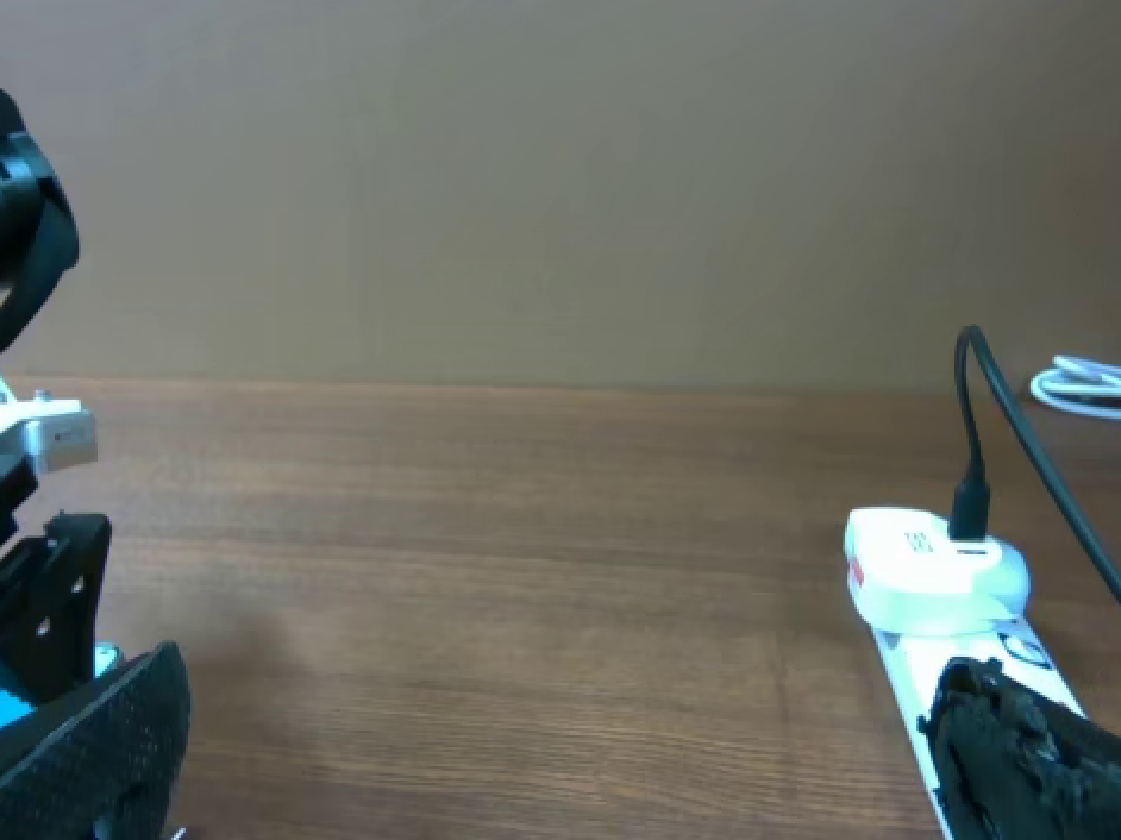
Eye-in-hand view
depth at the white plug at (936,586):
327 mm
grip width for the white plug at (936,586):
73 mm
